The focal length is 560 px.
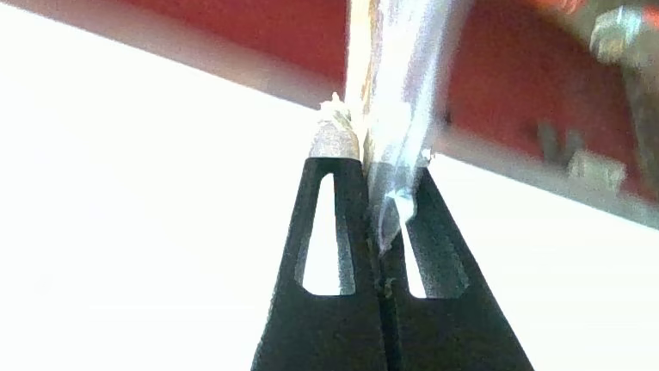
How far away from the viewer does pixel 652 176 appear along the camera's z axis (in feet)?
1.29

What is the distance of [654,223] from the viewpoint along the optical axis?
34.5 cm

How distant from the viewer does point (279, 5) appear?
293mm

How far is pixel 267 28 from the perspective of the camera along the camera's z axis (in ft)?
0.94

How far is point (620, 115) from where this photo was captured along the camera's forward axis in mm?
410

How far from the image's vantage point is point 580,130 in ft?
1.25

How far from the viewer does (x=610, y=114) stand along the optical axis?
15.88 inches

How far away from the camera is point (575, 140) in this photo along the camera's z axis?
0.37m
